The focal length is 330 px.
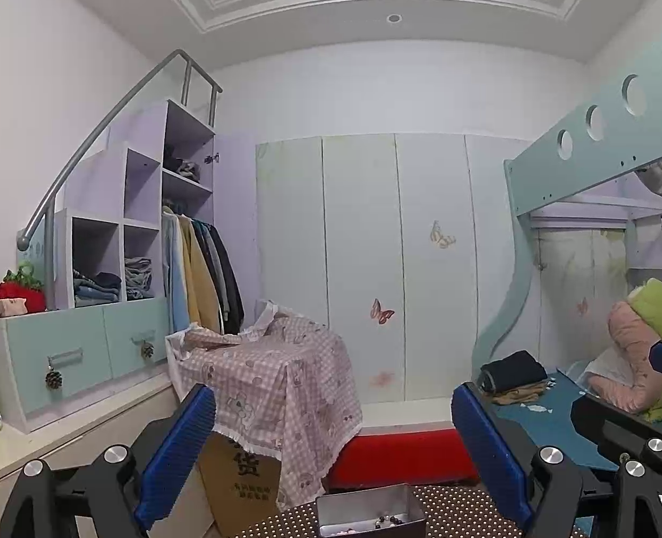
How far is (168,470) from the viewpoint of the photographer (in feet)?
0.253

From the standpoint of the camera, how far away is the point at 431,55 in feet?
5.588

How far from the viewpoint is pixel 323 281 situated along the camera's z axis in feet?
5.705

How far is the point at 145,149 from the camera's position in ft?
4.096

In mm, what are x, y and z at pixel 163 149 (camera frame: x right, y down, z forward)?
(-728, -535, 1249)

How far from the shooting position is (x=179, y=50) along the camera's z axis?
4.255 ft

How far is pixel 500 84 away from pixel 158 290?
7.165ft

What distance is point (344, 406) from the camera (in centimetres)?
142.8

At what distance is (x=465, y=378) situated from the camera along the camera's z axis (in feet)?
5.347

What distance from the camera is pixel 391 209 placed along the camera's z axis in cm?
170.2

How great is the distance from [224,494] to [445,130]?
6.845 feet

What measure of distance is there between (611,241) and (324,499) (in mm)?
2109

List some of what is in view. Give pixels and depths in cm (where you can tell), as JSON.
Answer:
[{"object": "pink checked cloth", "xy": [281, 373], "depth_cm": 97.9}, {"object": "red bench", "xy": [399, 456], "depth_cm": 131.7}, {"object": "dark bead bracelet", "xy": [391, 521]}]

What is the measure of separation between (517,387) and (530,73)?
193.5cm

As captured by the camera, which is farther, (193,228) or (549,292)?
(549,292)

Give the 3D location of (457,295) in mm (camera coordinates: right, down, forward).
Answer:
(660, 131, 1646)

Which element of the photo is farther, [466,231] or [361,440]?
[466,231]

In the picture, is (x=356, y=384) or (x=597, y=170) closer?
(x=597, y=170)
